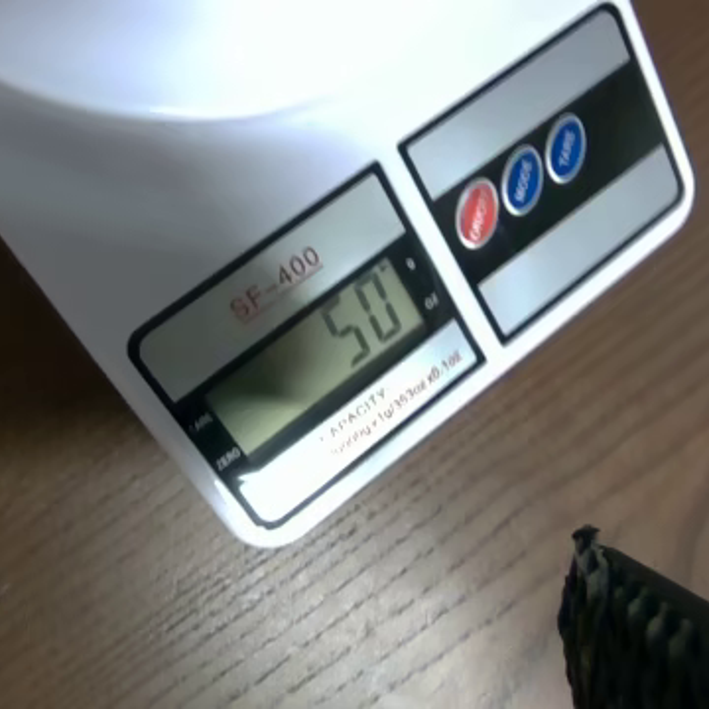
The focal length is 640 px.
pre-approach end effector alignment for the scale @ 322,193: right: 0.9 cm; up: 4.3 cm
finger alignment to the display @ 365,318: right: 2.0 cm; up: 1.6 cm
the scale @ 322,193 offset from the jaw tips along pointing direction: 6.8 cm
